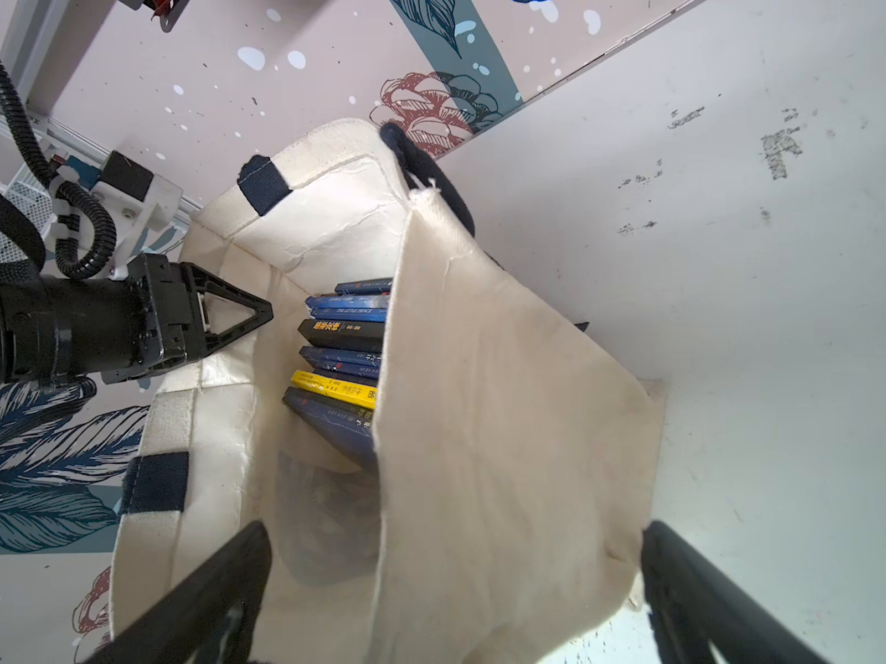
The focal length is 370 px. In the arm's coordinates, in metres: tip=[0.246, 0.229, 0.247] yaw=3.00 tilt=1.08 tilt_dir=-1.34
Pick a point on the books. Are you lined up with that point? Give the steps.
Books: at (341, 356)
Going straight down, the gripper lands at: (645, 547)
Gap right in the image ≈ -0.163 m
Gap up in the image ≈ 0.120 m
Image right, in the arm's axes = (cos(yaw), sin(yaw)) = (cos(3.00), sin(3.00)) = (-0.990, 0.141)
Image up, in the arm's axes = (-sin(yaw), cos(yaw)) = (-0.141, -0.990)
Move = gap right * image right + gap up * image up = -0.163 * (-0.990, 0.141) + 0.120 * (-0.141, -0.990) = (0.144, -0.142) m
Goal = tip + move = (0.246, 0.229) + (0.144, -0.142) = (0.390, 0.087) m
Distance to move = sqrt(0.144^2 + (-0.142)^2) = 0.202 m
Lined up (within 0.02 m)? 0.202 >= 0.02, so no
